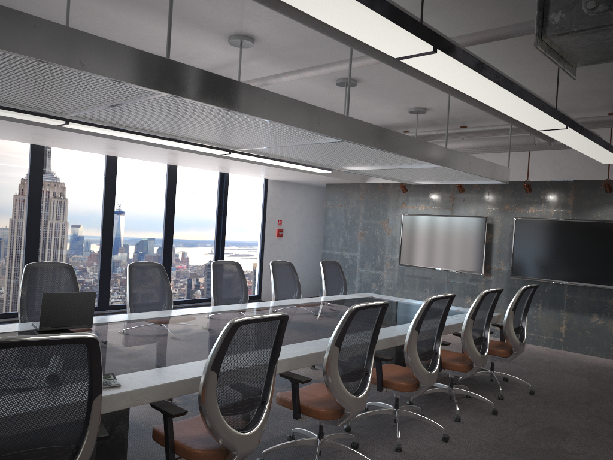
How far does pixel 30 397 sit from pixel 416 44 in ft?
7.11

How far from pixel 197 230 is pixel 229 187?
42.7 inches

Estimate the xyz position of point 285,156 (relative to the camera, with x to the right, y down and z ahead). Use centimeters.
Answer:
(-21, -75, 541)

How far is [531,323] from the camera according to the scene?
27.0 ft

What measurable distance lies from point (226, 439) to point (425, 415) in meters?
2.61

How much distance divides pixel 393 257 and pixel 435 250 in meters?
0.96

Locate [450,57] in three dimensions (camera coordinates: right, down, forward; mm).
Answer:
(699, -836, 2578)

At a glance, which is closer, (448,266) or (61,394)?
(61,394)

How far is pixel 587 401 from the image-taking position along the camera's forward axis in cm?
542

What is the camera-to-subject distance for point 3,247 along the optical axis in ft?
24.6

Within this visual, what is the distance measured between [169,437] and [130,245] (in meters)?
6.68

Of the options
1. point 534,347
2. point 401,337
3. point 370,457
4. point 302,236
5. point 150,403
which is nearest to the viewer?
point 150,403

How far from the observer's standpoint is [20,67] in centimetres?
267

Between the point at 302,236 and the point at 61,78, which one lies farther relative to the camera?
the point at 302,236

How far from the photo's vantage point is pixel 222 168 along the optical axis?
367 inches

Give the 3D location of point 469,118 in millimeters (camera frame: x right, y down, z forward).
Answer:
(2409, -1646, 7868)

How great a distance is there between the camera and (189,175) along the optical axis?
383 inches

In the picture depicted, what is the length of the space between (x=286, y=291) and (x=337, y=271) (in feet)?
3.55

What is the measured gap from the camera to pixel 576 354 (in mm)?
7662

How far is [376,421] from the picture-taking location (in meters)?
4.48

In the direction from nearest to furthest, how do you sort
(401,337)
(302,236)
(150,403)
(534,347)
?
(150,403)
(401,337)
(534,347)
(302,236)

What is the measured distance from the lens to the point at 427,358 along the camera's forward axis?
13.5ft

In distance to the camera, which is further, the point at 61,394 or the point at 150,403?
the point at 150,403
